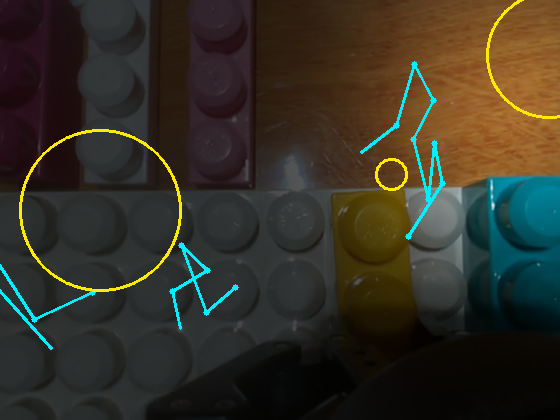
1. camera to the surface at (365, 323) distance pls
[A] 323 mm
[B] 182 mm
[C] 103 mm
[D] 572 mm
[B]
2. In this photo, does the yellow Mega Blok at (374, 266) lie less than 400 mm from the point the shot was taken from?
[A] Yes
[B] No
[A]
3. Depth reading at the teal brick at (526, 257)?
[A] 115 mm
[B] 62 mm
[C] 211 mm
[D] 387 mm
[C]
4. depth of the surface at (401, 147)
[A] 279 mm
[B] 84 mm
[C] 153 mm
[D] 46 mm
[A]
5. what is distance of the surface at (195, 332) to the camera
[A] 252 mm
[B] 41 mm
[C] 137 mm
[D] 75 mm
[A]
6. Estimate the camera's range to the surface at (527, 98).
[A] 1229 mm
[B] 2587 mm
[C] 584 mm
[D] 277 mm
[D]
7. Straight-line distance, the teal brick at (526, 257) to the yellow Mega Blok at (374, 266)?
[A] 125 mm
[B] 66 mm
[B]
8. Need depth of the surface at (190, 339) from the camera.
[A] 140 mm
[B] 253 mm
[B]
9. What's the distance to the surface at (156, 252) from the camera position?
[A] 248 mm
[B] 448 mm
[A]
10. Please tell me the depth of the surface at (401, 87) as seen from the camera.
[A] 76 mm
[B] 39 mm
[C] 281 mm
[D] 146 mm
[C]
